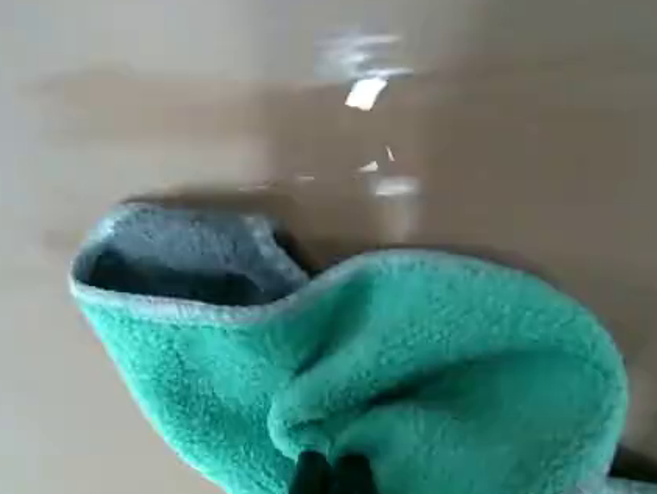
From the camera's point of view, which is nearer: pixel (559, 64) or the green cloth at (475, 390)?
Pixel (559, 64).

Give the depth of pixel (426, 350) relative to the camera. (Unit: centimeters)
13.6 cm from the camera.

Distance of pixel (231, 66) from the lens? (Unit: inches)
Estimated at 5.0 in.

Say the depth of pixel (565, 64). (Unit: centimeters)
That's 10.8 cm.

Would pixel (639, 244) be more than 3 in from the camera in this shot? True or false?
True.

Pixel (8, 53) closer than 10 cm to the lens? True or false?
False.

